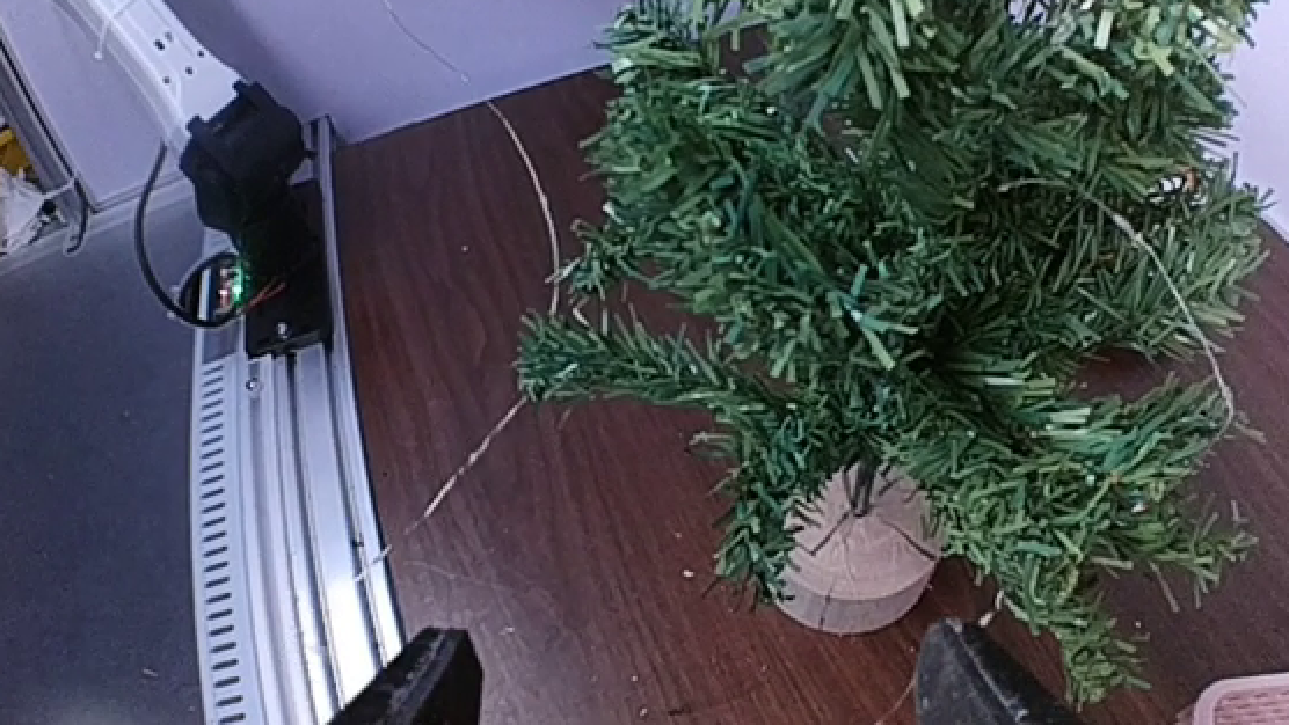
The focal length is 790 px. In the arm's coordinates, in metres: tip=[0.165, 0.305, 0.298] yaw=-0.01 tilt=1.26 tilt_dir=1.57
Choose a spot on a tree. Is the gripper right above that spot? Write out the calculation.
Tree: at (1074, 223)
Spot straight below the gripper: below the picture
Gap right in the picture ≈ 0.117 m
Gap up in the picture ≈ 0.140 m
Picture right, in the arm's axes = (cos(yaw), sin(yaw)) = (cos(-0.01), sin(-0.01)) = (1.000, -0.010)
Picture up, in the arm's axes = (-sin(yaw), cos(yaw)) = (0.010, 1.000)
Move = gap right · picture right + gap up · picture up = 0.117 · (1.000, -0.010) + 0.140 · (0.010, 1.000) = (0.118, 0.139) m
Target = tip + move = (0.165, 0.305) + (0.118, 0.139) = (0.283, 0.444) m
Distance to move = √(0.118² + 0.139²) = 0.182 m
Lined up (within 0.02 m)? 0.182 ≥ 0.02, so no
